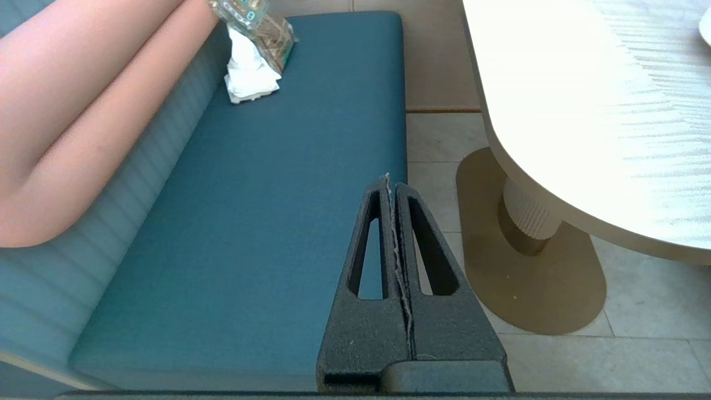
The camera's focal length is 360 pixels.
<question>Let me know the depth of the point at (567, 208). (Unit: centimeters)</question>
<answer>31.6 centimeters.</answer>
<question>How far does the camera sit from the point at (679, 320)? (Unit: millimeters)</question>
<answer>989 millimeters.</answer>
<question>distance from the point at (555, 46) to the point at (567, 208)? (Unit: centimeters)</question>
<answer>27.4 centimeters.</answer>
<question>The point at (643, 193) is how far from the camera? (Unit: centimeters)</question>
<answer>31.6 centimeters.</answer>
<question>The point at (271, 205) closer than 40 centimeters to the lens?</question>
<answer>No.</answer>
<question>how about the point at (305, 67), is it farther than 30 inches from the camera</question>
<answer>Yes.</answer>
